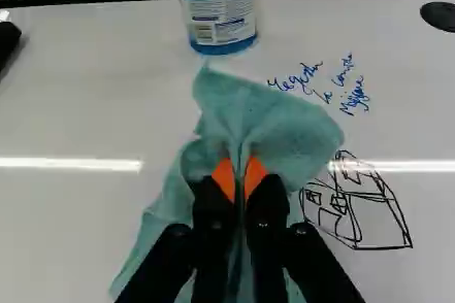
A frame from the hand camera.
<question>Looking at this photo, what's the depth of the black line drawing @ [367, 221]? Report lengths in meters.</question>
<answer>I'd say 0.250 meters.</answer>
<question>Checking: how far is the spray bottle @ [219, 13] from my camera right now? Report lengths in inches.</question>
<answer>Roughly 13.3 inches.</answer>
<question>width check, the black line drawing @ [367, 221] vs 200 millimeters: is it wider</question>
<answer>Nope</answer>
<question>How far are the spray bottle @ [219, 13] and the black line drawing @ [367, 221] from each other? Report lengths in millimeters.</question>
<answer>Estimated: 308 millimeters.</answer>
